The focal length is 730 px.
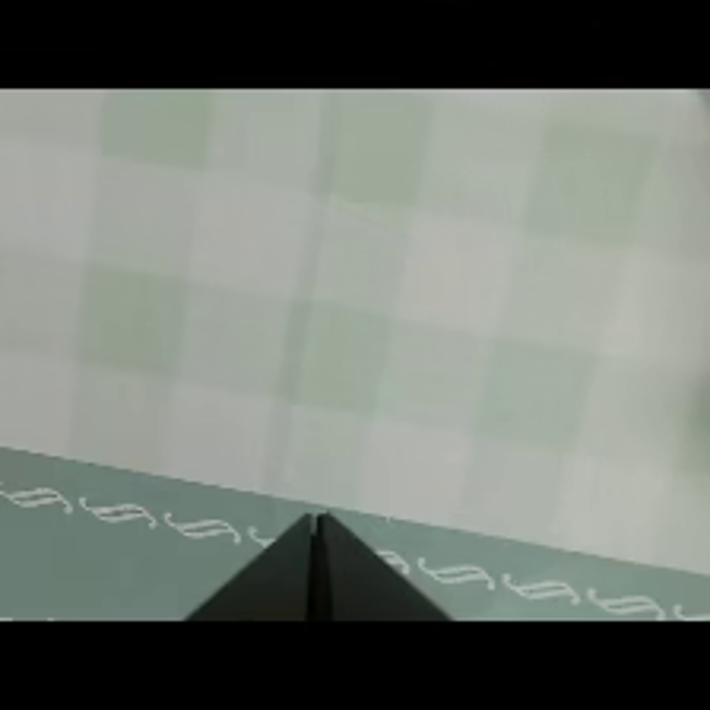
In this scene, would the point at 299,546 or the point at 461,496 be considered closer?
the point at 299,546

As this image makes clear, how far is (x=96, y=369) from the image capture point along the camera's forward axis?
0.962 ft

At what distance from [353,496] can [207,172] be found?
0.141m

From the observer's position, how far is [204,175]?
276mm

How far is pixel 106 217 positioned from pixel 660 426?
0.233 m

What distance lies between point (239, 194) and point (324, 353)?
0.069 meters

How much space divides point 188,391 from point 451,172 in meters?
0.133

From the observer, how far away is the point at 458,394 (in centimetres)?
29.0

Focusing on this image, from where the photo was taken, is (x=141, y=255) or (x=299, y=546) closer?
(x=299, y=546)

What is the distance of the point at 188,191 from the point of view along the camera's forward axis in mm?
277

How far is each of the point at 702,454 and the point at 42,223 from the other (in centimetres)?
27.5

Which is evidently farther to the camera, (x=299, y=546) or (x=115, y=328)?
(x=115, y=328)

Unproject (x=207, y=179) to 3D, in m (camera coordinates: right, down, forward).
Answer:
(-0.038, -0.082, 0.276)

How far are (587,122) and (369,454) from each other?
0.150 metres

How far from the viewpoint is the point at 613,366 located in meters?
0.286

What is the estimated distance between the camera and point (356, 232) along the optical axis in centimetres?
27.8

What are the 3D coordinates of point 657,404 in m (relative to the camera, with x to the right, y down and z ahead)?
(0.138, 0.004, 0.288)

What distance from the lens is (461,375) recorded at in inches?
11.34

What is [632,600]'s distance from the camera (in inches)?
12.01

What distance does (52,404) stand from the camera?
297mm

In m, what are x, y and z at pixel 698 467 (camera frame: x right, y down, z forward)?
(0.157, 0.029, 0.292)
